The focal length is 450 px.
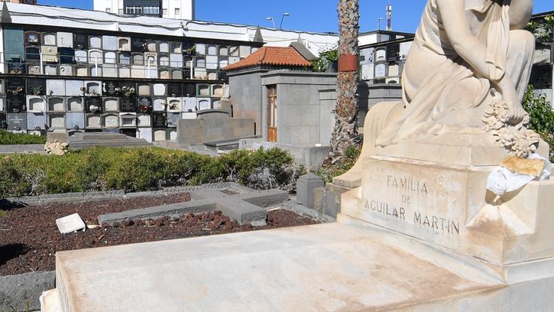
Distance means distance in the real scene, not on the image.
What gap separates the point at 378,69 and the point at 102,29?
15832 mm

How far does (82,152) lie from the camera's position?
10.8m

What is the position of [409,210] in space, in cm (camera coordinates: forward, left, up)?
(314, -87, -35)

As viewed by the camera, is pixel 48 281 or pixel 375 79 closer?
pixel 48 281

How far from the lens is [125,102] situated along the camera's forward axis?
2321 centimetres

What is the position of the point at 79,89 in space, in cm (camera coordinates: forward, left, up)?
(2203, 1002, 338)

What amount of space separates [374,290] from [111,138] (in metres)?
15.4

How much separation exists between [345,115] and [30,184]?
618cm

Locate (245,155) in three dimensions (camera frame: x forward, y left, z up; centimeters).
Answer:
(934, 66, 2)

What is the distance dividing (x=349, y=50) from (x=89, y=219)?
5.94 meters

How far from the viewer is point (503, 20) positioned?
10.6ft

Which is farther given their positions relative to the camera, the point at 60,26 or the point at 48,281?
the point at 60,26

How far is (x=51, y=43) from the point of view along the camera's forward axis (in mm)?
22066

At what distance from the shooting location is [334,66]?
56.3ft

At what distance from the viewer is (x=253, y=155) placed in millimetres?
9279

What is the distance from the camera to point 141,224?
242 inches

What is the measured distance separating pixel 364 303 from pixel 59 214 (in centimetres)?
596

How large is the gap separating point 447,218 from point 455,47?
3.98 feet

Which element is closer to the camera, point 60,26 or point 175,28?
point 60,26

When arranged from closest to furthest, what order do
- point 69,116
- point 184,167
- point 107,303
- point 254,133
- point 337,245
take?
point 107,303 < point 337,245 < point 184,167 < point 254,133 < point 69,116

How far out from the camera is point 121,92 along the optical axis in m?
23.1

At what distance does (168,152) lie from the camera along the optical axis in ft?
32.3

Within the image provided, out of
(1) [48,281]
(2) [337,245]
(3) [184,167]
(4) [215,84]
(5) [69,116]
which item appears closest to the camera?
(2) [337,245]
